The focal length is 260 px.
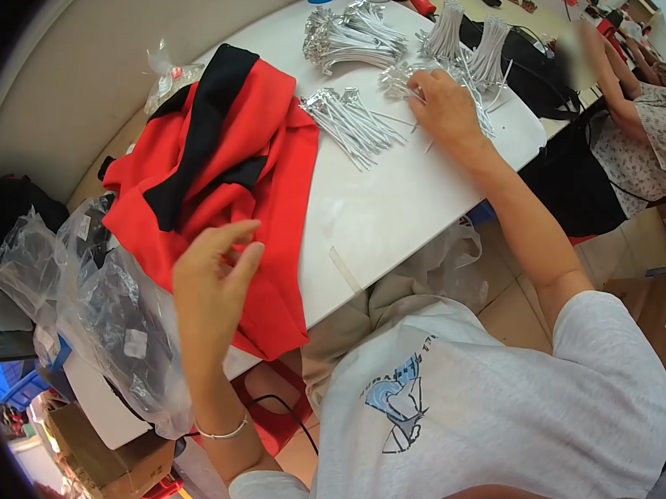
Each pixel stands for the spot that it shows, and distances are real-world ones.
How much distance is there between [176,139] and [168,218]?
14.1cm

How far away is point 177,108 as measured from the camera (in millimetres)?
330

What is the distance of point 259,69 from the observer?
0.883 ft

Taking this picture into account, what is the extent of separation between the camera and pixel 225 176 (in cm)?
29.2

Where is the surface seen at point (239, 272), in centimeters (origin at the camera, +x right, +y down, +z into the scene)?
(-8.1, 1.9, 21.8)

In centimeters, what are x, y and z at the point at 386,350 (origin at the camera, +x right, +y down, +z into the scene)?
(8.3, 16.3, 39.8)

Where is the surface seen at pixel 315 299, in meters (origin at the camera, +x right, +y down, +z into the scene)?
(-0.022, 0.060, 0.316)

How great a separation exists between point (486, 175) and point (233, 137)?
0.298 meters

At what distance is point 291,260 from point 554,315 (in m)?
0.318

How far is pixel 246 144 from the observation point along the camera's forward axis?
0.282 metres

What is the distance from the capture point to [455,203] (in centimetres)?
30.3

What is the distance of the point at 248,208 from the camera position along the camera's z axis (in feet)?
1.037

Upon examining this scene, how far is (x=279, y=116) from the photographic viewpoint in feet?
0.994

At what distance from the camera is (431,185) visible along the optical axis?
30.9cm

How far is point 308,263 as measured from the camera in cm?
32.0

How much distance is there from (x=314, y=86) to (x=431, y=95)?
187 millimetres
